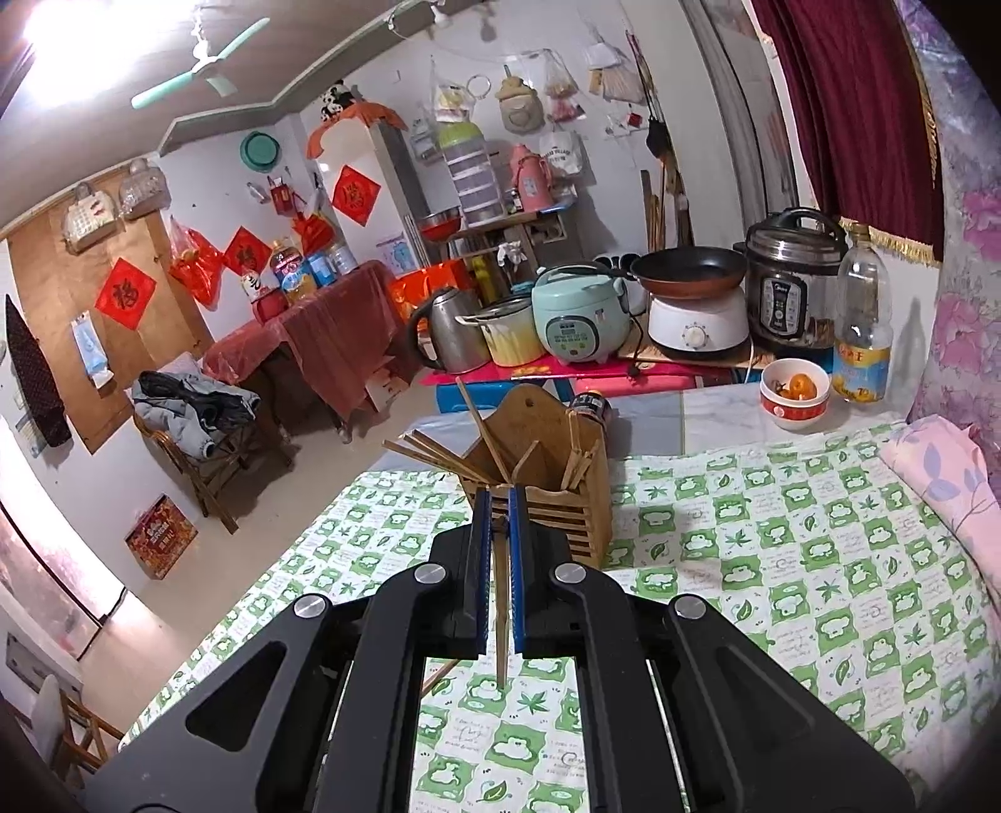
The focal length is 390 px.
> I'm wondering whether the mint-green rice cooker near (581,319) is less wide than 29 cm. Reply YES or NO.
YES
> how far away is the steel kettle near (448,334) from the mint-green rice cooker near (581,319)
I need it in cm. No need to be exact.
about 38 cm
